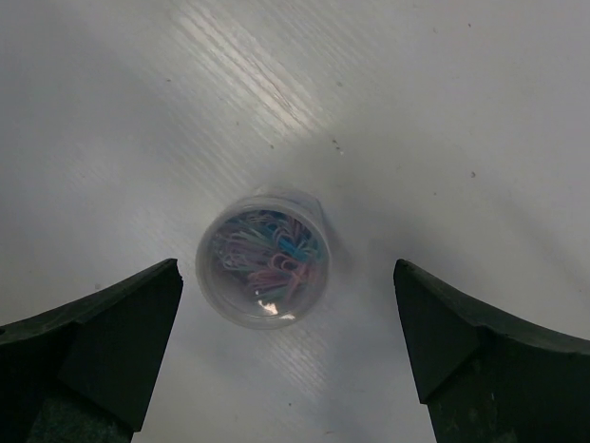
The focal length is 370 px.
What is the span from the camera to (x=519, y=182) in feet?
0.67

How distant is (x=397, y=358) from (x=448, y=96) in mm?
154

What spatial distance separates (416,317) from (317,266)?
0.06 metres

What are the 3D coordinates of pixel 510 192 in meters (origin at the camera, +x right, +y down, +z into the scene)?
(0.120, -0.016, 0.205)

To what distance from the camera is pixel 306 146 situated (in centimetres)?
20.3

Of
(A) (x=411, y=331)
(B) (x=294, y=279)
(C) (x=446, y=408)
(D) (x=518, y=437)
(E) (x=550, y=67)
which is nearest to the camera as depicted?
(D) (x=518, y=437)

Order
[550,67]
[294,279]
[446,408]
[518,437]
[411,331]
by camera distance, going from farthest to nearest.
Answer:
[550,67]
[294,279]
[411,331]
[446,408]
[518,437]

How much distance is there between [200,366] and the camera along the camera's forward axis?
22.8 centimetres

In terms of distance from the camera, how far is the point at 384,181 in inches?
8.08

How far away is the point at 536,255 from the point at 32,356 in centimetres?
23.6

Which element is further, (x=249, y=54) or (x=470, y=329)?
(x=249, y=54)

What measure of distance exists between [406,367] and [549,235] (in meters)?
0.11

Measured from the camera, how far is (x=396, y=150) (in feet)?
0.66

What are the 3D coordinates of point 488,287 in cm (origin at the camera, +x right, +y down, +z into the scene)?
(11.3, 3.9, 21.5)

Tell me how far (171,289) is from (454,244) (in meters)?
0.15

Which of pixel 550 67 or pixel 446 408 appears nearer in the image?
pixel 446 408

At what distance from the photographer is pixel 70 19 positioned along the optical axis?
19.3 centimetres

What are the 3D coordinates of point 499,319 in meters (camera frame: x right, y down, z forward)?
(0.048, 0.023, 0.086)

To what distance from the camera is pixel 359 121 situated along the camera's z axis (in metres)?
0.20

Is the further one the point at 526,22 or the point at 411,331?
the point at 526,22

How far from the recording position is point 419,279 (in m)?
0.12

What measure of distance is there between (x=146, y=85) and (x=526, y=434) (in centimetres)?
21.1

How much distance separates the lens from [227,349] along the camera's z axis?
0.740ft
